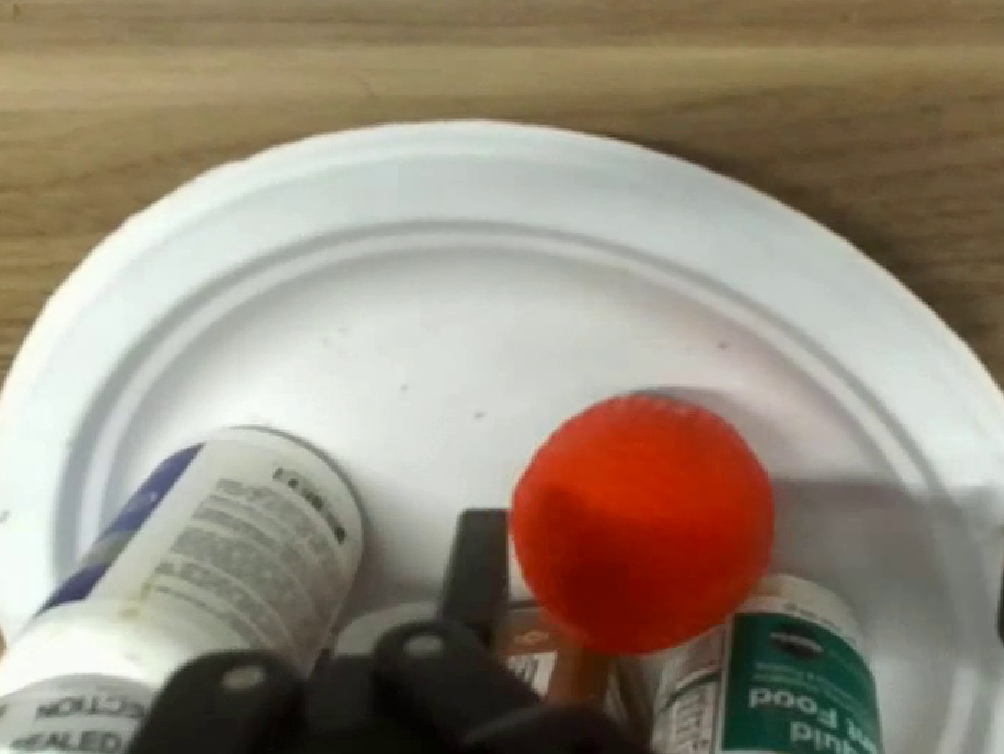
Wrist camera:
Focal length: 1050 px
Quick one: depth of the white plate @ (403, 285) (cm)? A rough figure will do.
19 centimeters
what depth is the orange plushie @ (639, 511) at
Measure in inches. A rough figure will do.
7 inches
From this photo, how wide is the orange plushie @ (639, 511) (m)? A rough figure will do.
0.04 meters
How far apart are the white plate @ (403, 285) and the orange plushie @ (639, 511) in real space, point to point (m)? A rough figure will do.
0.06 meters
